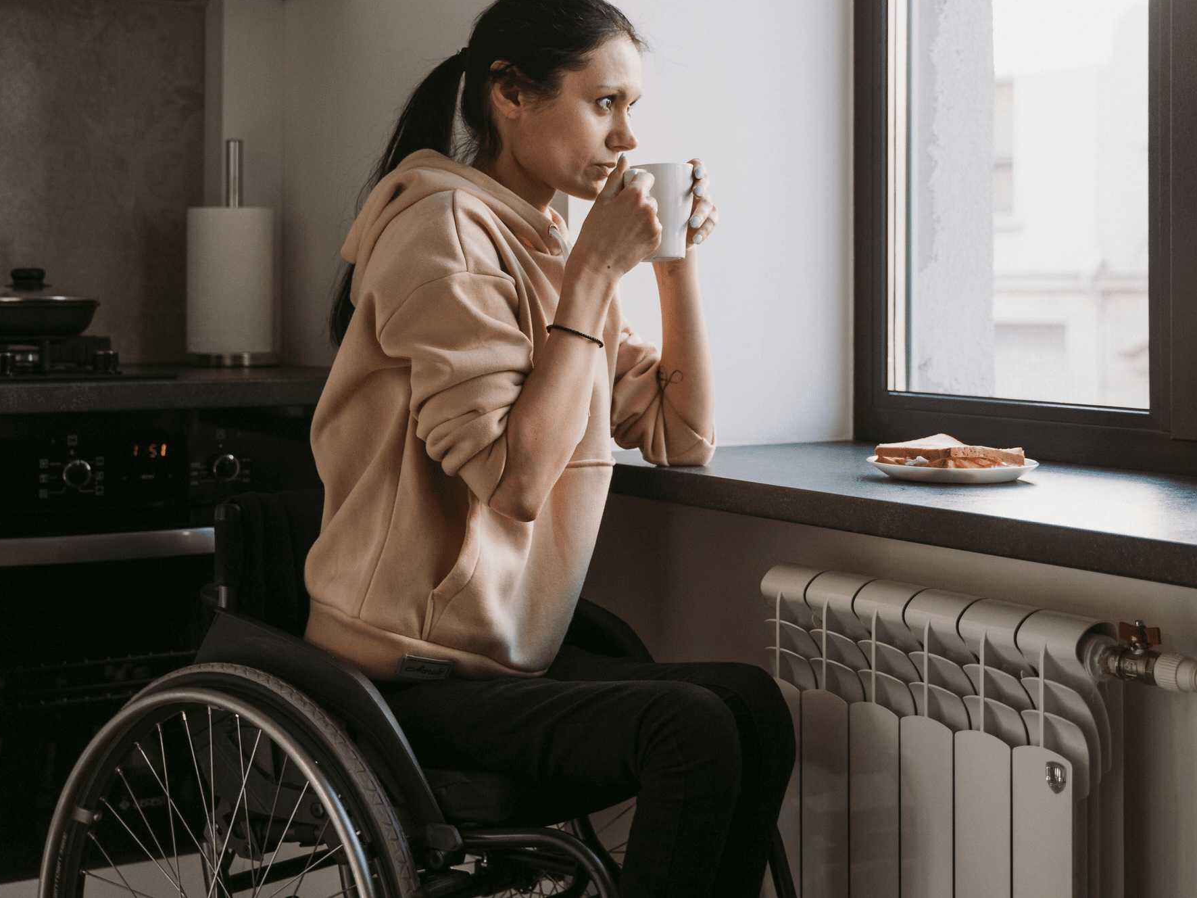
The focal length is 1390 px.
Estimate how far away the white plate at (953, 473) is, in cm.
153.6
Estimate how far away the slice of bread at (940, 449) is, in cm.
158.1
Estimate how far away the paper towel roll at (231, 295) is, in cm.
246.5
